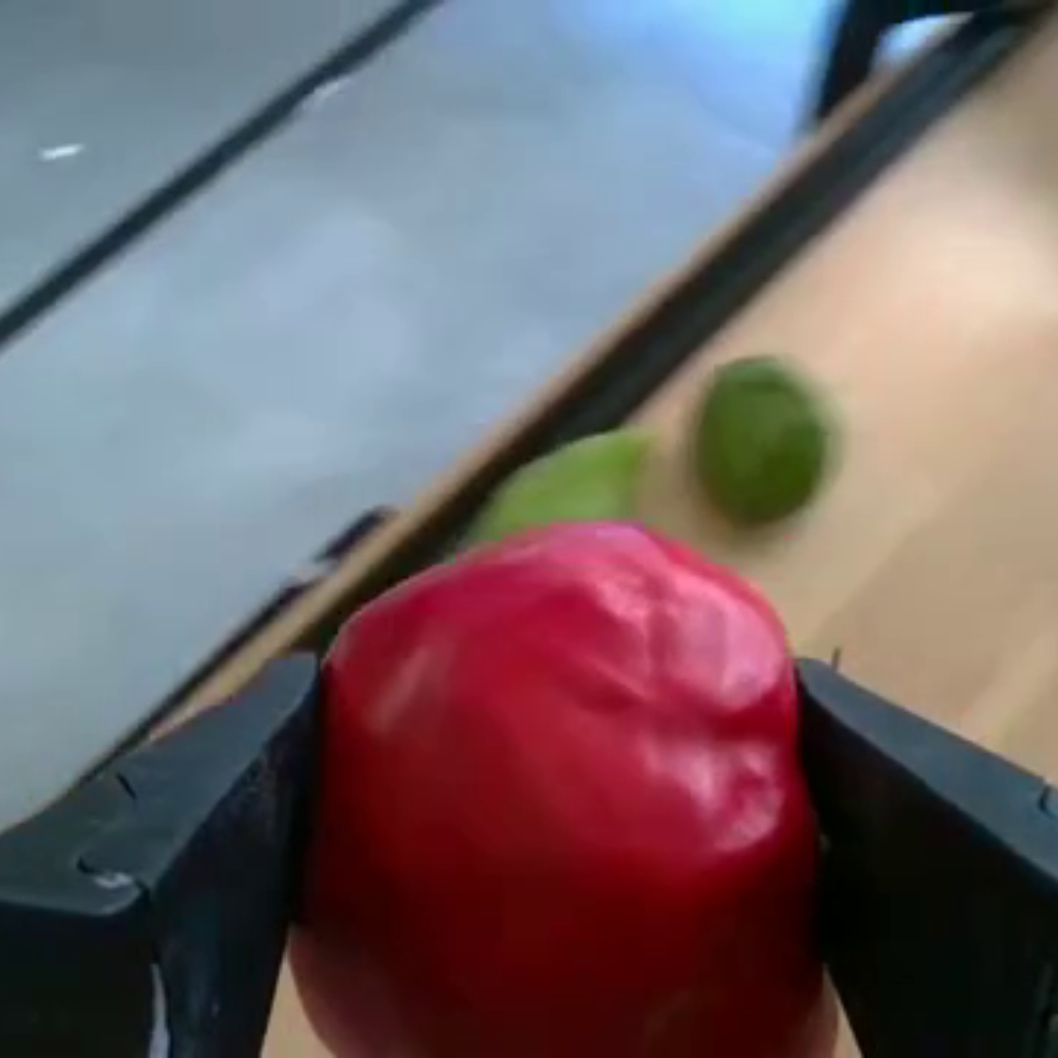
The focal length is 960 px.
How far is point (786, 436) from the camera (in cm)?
29.9
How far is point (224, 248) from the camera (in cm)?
165.9
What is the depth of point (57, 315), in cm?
164.8
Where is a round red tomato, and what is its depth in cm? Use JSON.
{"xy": [559, 794], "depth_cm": 7.9}
